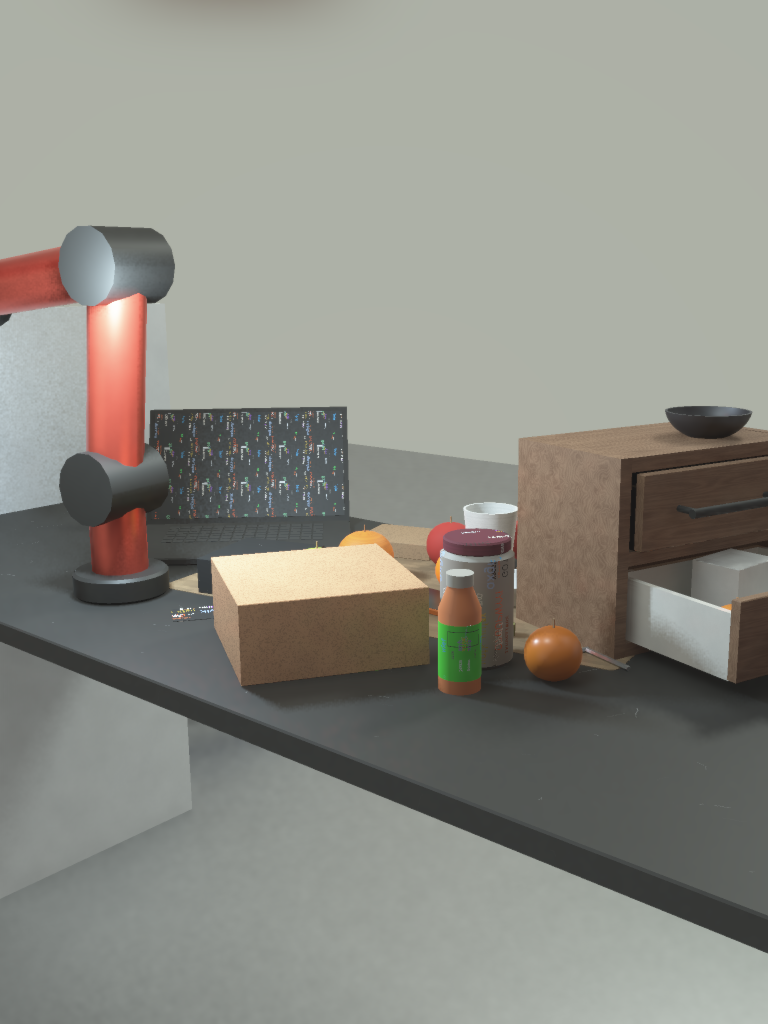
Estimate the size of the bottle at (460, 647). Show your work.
Real size ≈ 13.4 cm
Edge pixels: (460, 569), (460, 694)
Size in pixels = 694 − 569 = 125 px
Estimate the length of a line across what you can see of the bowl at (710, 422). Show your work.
Real size ≈ 8.9 cm
Edge pixels: (670, 422), (746, 422)
Size in pixels = 746 − 670 = 76 px
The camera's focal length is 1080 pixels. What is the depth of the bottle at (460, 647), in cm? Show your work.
Distance from the camera = focal length × real size / size in pixels = 1080 × 13.4 / 125 = 115.8 cm
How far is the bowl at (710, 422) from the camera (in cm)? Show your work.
Distance from the camera = focal length × real size / size in pixels = 1080 × 8.9 / 76 = 126.5 cm
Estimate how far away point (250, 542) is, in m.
1.607
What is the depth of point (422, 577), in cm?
159.5
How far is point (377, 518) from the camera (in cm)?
546.6
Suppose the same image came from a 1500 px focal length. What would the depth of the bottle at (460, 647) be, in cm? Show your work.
Distance from the camera = focal length × real size / size in pixels = 1500 × 13.4 / 125 = 160.8 cm
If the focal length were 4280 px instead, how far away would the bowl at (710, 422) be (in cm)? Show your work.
Distance from the camera = focal length × real size / size in pixels = 4280 × 8.9 / 76 = 501.2 cm
